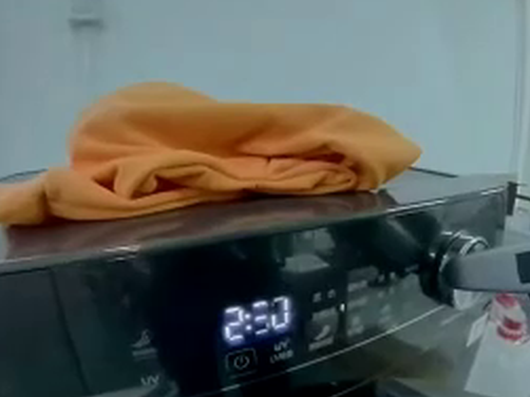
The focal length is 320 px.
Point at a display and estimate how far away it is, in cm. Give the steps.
Position in the image: (254, 322)
Opposite edges: (222, 327), (293, 312)
Span in pixels = √((293 − 222)² + (327 − 312)²) = 73 px
True span ≈ 4.1 cm
Depth = focal length × true span / span in pixels = 320 × 4.1 / 73 = 18.0 cm
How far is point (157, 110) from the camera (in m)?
0.201
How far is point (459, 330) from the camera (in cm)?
29.0
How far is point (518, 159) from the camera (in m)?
1.505
